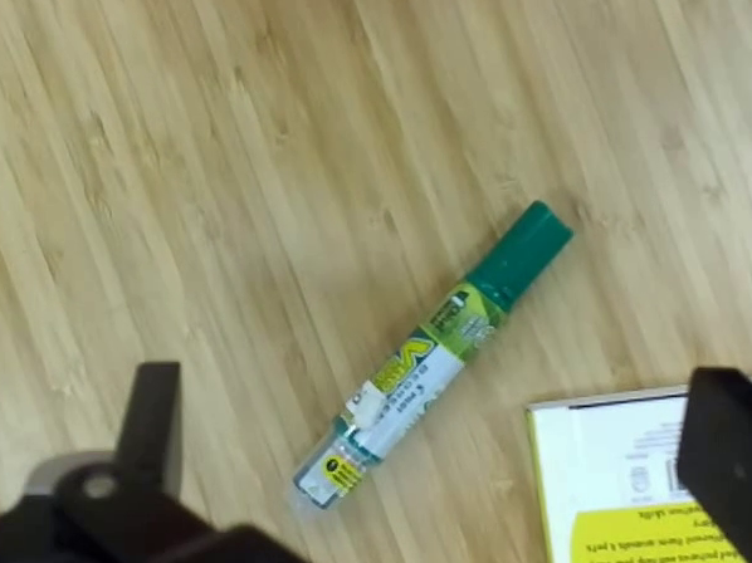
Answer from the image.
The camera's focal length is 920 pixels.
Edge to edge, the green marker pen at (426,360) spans 2 centimetres.
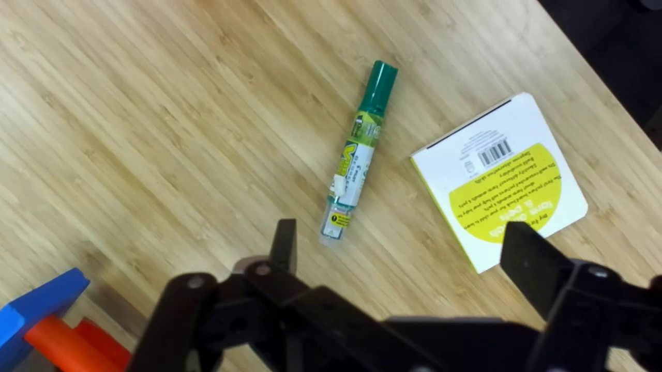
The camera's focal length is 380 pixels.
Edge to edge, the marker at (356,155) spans 2 centimetres.
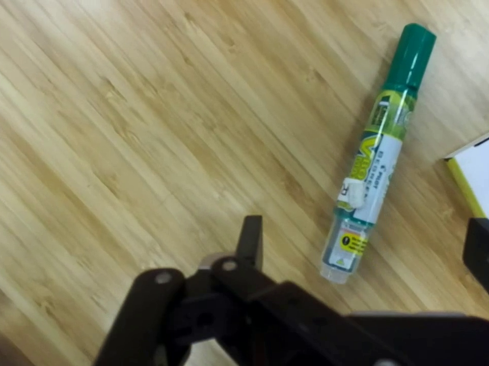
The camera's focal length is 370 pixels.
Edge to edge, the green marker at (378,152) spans 2 centimetres.
